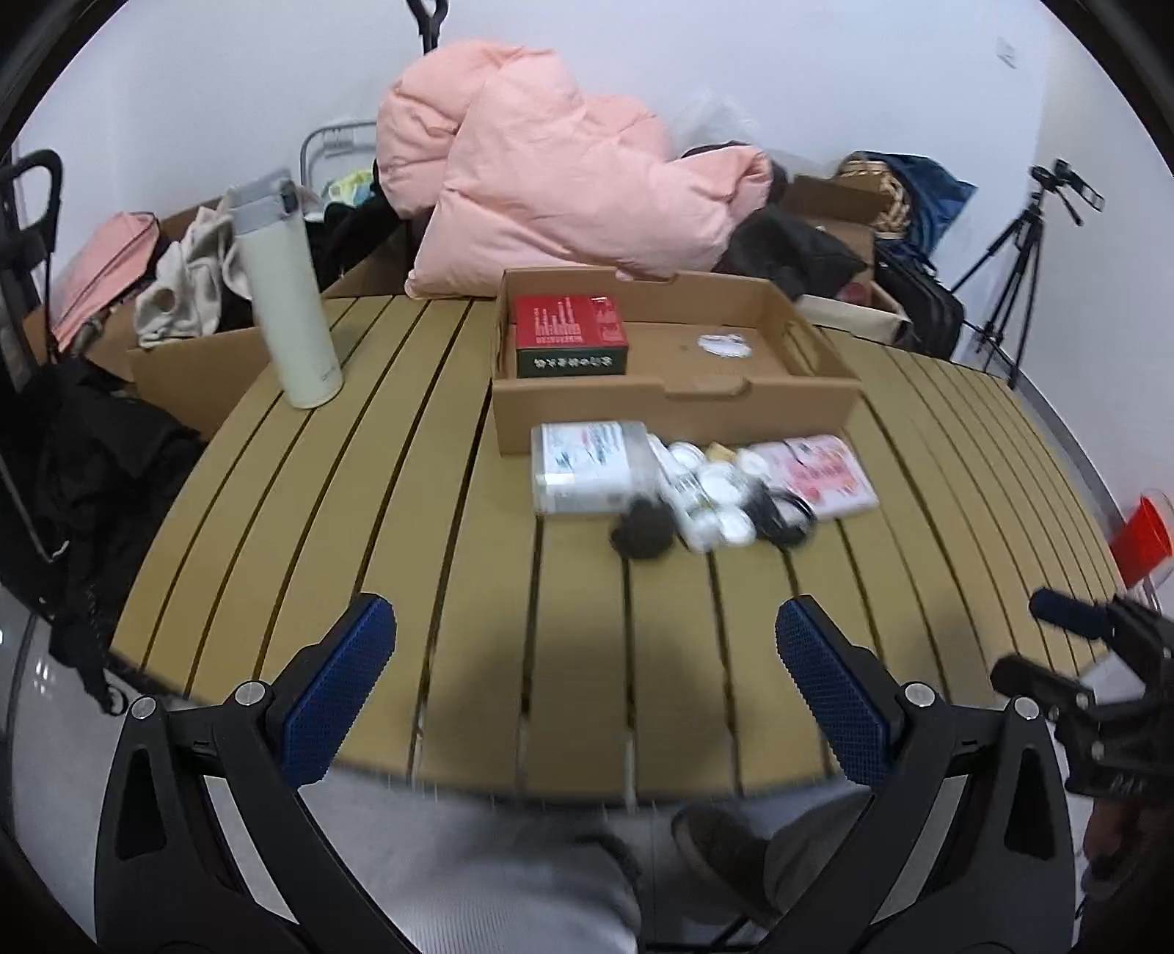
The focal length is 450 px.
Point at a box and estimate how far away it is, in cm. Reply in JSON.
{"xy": [792, 389], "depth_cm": 32.7}
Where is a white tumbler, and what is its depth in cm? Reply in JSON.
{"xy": [266, 207], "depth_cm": 23.3}
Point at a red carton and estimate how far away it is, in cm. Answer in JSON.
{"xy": [569, 336], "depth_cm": 39.7}
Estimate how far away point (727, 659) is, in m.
0.24
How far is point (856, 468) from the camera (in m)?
0.34
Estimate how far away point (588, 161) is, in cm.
42.1
